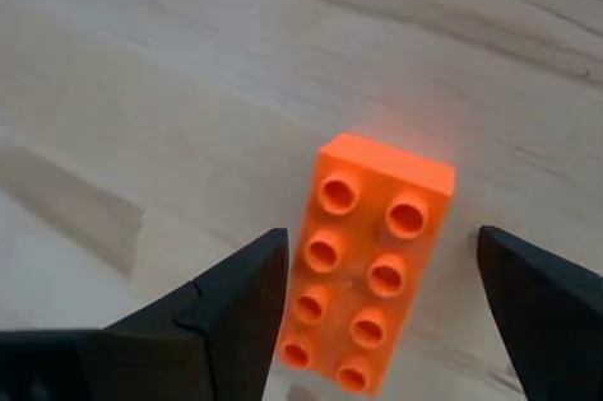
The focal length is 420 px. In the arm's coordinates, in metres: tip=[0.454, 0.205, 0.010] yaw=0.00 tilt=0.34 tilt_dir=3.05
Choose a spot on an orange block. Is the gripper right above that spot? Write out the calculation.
Orange block: at (383, 190)
Spot straight below the gripper: (389, 243)
Error right in the picture ≈ 0.001 m
Error up in the picture ≈ 0.019 m
Picture right, in the arm's axes = (cos(yaw), sin(yaw)) = (cos(0.00), sin(0.00)) = (1.000, 0.000)
Picture up, in the arm's axes = (-sin(yaw), cos(yaw)) = (0.000, 1.000)
Move = error right × picture right + error up × picture up = 0.001 × (1.000, 0.000) + 0.019 × (0.000, 1.000) = (0.001, 0.019) m
Goal = tip + move = (0.454, 0.205) + (0.001, 0.019) = (0.455, 0.224) m
Distance to move = √(0.001² + 0.019²) = 0.019 m
Lined up (within 0.02 m)? 0.019 < 0.02, so yes
